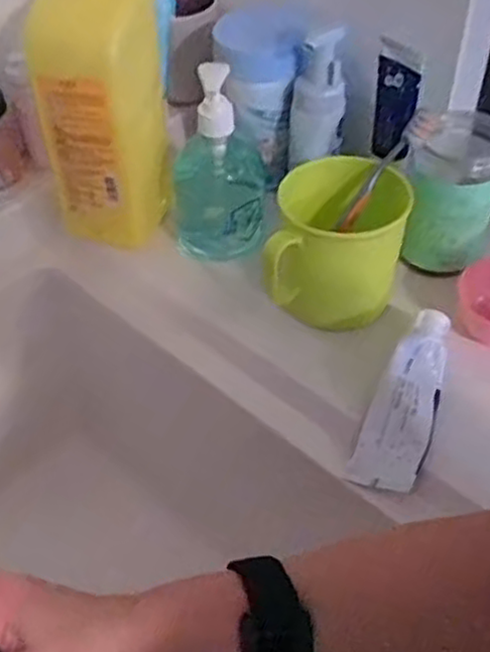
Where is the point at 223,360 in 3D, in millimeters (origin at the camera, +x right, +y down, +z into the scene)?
(-19, 30, 624)

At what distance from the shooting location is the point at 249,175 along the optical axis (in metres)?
0.709

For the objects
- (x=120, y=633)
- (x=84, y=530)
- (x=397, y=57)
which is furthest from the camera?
(x=84, y=530)

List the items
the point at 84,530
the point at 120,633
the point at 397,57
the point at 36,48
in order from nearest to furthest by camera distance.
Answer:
the point at 120,633 < the point at 36,48 < the point at 397,57 < the point at 84,530

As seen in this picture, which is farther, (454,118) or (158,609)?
(454,118)

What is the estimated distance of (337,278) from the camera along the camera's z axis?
591 millimetres

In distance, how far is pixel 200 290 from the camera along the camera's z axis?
670mm

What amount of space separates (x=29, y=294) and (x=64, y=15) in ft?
0.832

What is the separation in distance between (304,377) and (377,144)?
0.832ft

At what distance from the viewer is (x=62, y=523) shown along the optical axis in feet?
2.488

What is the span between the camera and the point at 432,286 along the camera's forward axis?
0.655 m

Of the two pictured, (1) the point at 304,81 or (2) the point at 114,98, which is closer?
(2) the point at 114,98

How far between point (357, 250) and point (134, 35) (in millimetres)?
237

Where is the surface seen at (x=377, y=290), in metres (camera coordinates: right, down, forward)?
(0.106, -0.027, 0.603)

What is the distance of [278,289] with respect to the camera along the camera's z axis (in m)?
0.609

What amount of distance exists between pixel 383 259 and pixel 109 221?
26.1cm

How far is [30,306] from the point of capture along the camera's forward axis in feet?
2.294

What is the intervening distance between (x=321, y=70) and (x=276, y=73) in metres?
0.045

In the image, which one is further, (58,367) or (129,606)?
(58,367)

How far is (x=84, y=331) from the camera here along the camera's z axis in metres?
0.695

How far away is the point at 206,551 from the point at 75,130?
0.431 m

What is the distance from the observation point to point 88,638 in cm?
33.6

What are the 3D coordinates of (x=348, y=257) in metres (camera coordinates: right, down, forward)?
(0.079, -0.052, 0.574)
